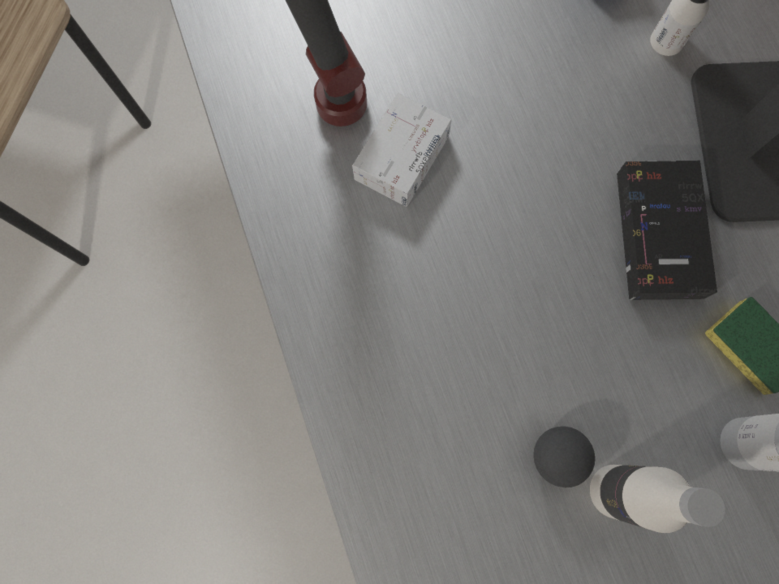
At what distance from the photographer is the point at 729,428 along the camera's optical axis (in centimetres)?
76.5

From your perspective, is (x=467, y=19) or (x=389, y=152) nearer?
(x=389, y=152)

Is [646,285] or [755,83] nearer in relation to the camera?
[646,285]

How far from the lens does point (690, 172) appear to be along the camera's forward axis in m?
0.817

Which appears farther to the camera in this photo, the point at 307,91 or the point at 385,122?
the point at 307,91

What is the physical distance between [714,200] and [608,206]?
0.130m

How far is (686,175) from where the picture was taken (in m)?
0.817

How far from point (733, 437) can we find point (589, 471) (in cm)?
17.5

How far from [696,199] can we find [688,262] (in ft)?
0.269

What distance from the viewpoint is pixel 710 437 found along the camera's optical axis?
30.66 inches

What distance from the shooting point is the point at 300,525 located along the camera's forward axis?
145.9 cm

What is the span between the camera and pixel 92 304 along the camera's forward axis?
1.581 meters

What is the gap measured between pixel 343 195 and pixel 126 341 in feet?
3.052

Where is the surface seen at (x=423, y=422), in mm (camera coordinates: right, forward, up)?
(41, 787, -154)

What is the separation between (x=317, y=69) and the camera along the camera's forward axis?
2.559ft

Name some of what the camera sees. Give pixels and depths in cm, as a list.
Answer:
- sponge (750, 343): 77.6 cm
- bottle (653, 498): 60.3 cm

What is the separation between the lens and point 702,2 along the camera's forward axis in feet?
2.628

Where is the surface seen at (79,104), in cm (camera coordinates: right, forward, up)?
(-79.4, 170.6, 48.2)
